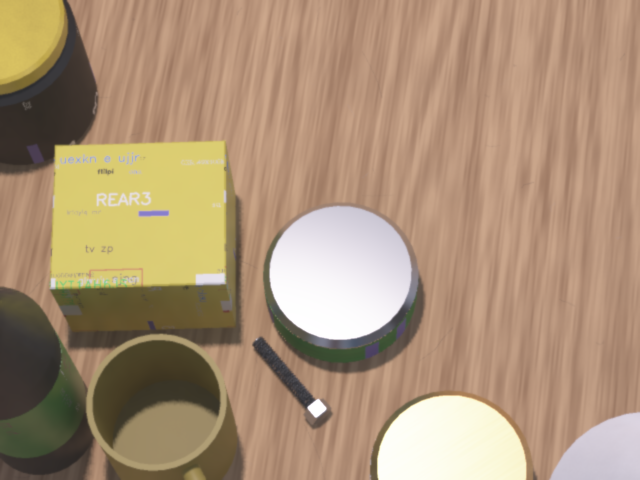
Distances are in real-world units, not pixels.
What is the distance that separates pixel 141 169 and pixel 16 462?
0.17 metres

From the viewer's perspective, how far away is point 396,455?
845 mm

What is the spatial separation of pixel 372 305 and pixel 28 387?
0.678 feet

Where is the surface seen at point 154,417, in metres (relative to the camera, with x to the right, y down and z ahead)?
(-0.090, 0.097, 0.887)

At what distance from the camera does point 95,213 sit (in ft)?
2.81

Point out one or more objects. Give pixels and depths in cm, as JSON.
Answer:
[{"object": "box", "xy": [144, 236], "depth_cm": 85.0}]

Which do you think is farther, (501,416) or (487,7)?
(487,7)

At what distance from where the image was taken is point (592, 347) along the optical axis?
2.952 feet

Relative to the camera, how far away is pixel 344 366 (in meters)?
0.90

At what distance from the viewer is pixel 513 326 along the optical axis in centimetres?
90.5

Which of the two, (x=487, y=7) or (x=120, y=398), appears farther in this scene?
(x=487, y=7)

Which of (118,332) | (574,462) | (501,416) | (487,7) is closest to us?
(574,462)

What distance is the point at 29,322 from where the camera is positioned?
746 mm

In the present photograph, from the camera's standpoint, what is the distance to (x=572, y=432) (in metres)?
0.88

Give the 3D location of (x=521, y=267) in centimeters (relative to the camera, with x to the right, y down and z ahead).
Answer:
(11.4, 1.6, 91.8)

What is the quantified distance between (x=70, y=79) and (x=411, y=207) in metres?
0.21

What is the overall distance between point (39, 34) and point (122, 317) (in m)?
0.16

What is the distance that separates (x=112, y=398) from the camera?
861 millimetres
